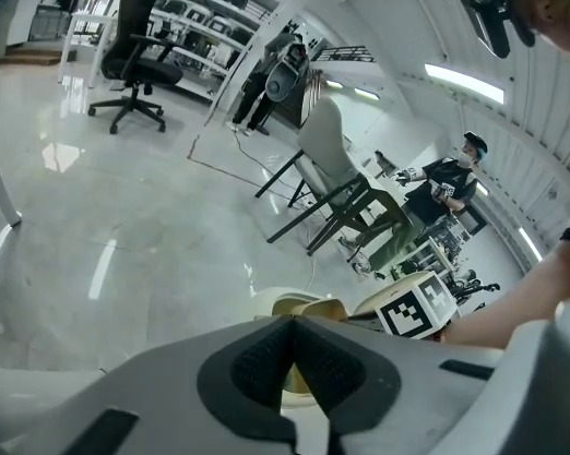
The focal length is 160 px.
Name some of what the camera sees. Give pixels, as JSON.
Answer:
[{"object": "person", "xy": [453, 187]}]

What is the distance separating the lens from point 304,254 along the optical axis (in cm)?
114.5

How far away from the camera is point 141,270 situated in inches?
19.14

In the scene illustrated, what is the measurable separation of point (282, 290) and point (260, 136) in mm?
2792

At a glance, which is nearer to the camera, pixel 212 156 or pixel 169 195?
pixel 169 195

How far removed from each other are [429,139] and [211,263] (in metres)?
4.930

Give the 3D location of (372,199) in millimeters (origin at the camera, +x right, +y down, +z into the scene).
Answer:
(520, -173, 906)

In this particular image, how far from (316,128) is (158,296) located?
3.133 feet

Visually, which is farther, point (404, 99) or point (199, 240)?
point (404, 99)

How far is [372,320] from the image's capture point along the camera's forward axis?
229 millimetres

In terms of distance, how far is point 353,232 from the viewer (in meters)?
2.041

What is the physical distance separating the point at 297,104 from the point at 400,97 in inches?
129.03

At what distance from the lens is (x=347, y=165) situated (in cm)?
70.5

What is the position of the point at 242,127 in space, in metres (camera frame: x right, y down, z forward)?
(-0.608, -1.444, 2.159)

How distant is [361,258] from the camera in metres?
1.686

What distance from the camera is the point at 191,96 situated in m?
2.104

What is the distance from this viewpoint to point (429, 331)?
130mm

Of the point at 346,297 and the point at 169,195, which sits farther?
the point at 346,297
